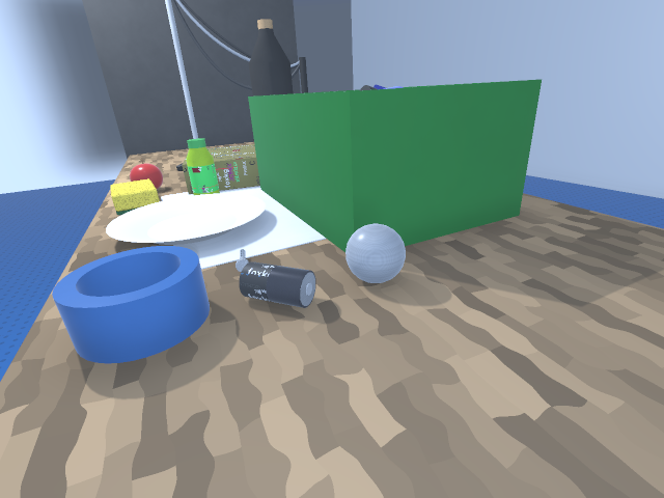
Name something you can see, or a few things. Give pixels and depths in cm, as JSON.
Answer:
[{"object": "battery", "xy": [278, 283], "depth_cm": 30.2}, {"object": "sponge", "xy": [133, 195], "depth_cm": 60.5}, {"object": "plate", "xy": [186, 219], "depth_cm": 54.5}, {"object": "bottle", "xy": [201, 168], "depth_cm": 62.8}]

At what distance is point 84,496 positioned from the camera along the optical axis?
17.3 centimetres

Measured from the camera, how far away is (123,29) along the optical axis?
45.72 inches

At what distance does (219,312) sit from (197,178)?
39.4cm

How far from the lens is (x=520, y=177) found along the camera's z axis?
466 millimetres

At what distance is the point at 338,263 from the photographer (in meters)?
0.391

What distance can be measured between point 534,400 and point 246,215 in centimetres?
42.6

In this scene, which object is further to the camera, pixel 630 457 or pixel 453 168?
pixel 453 168

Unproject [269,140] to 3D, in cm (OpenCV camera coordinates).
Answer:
(-10.3, -17.7, 58.3)

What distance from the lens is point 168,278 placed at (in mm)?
274

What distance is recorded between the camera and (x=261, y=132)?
611 mm

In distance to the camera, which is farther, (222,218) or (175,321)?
(222,218)

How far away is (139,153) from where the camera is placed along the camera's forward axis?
1.301 m

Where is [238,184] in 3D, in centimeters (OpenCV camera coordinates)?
(-19.0, -13.1, 72.2)

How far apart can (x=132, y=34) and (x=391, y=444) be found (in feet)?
4.756

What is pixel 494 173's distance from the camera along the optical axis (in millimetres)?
443

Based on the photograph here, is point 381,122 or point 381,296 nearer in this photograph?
point 381,296

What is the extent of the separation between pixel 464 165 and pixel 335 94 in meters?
0.174
